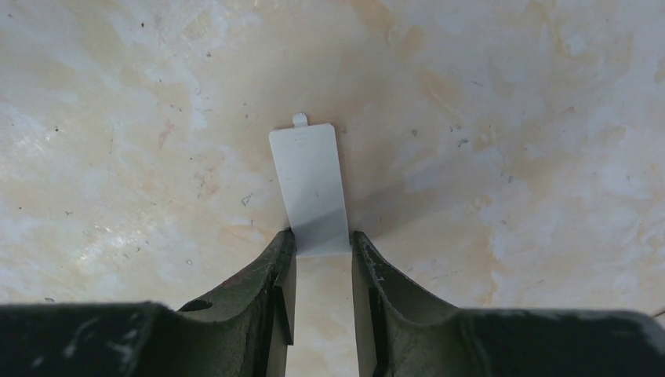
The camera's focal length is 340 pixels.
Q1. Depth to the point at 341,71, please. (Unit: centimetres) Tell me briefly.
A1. The point at 341,71 is at a depth of 11.3 cm.

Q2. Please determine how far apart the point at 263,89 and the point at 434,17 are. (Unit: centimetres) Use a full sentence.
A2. From the point at 263,89 to the point at 434,17 it is 6.0 cm.

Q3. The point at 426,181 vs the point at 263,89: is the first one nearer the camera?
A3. Nope

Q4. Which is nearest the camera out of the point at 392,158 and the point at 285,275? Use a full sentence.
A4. The nearer to the camera, of the point at 392,158 and the point at 285,275, is the point at 285,275.

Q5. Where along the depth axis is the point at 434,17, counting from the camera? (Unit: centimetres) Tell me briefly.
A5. The point at 434,17 sits 10.5 cm from the camera.

